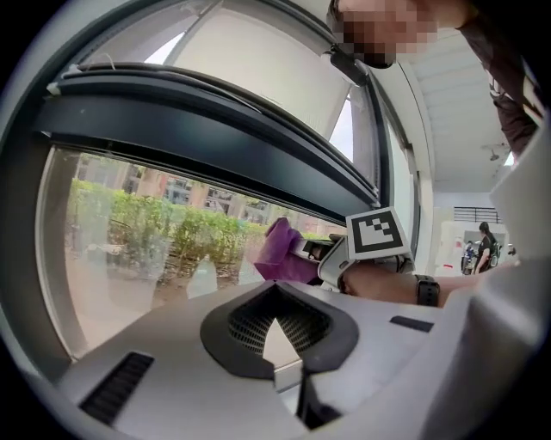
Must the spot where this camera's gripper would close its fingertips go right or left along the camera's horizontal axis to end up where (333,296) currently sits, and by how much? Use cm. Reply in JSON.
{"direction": "right", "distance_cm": 3.0}

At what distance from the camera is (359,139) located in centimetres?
43.4

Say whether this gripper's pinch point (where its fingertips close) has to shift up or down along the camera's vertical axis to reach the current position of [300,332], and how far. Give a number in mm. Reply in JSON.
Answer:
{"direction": "down", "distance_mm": 24}

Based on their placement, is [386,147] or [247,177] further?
[386,147]

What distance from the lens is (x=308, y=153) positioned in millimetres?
197

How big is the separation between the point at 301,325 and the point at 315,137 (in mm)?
262

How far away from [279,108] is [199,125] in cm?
12.2

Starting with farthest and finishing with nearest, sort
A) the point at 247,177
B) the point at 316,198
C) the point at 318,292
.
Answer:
the point at 316,198 > the point at 247,177 > the point at 318,292

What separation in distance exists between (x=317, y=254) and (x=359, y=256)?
2.78 inches

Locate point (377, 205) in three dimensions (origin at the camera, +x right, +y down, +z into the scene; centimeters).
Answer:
(32.2, -4.0, 34.5)

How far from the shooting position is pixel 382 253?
120 millimetres

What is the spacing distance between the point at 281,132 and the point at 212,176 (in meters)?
0.124

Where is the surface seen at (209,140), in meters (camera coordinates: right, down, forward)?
(-0.081, -0.097, 0.137)

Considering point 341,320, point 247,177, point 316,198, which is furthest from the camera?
point 316,198

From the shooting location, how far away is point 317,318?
2.34 inches

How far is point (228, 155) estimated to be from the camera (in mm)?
152

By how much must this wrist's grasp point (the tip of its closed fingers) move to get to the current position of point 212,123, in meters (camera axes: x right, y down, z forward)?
(-0.088, -0.175, 0.024)

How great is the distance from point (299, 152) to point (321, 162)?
4.8cm

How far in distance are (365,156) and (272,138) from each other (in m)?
0.416

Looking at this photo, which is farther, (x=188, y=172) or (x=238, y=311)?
(x=188, y=172)

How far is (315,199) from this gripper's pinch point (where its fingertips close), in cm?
16.3

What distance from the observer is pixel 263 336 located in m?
0.081

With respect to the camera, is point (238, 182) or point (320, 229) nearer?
point (238, 182)

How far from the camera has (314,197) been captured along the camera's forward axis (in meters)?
0.229

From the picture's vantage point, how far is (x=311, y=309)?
2.52 inches

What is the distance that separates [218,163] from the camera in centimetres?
14.7

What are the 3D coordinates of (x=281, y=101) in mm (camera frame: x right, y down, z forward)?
(30, -502, 445)
